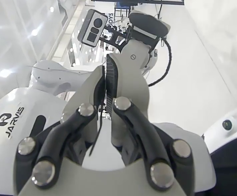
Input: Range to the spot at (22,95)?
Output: It's 0.43 metres away.
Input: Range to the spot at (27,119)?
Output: It's 0.38 metres away.
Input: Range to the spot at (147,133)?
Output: It's 0.08 metres away.
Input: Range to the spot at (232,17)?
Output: It's 0.32 metres away.
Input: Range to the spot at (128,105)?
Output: It's 0.09 metres away.
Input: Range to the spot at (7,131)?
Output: It's 0.35 metres away.
